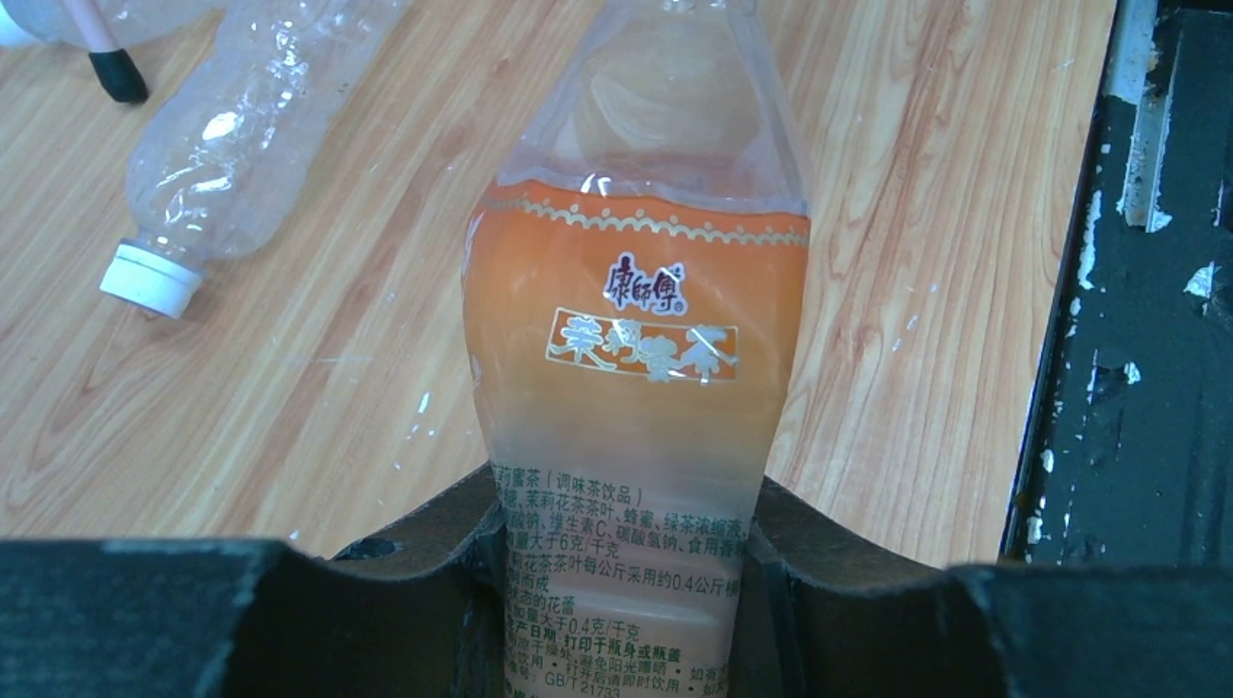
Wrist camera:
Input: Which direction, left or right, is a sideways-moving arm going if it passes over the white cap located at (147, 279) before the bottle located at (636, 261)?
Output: right
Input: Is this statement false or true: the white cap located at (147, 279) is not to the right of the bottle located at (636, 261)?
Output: true
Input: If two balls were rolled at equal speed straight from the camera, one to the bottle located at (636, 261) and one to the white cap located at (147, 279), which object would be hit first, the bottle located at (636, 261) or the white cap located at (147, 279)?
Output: the bottle
